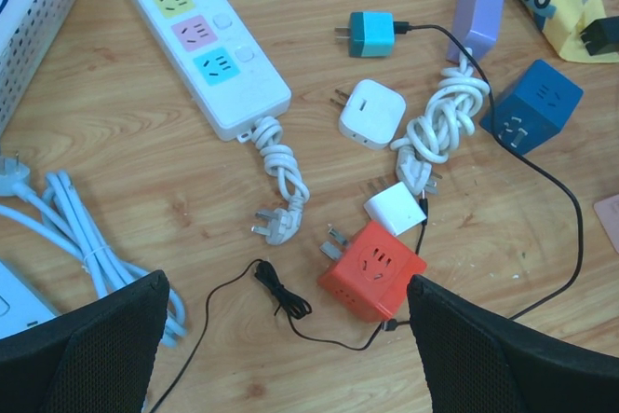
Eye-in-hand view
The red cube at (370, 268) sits 18 cm from the gripper's fingertips.
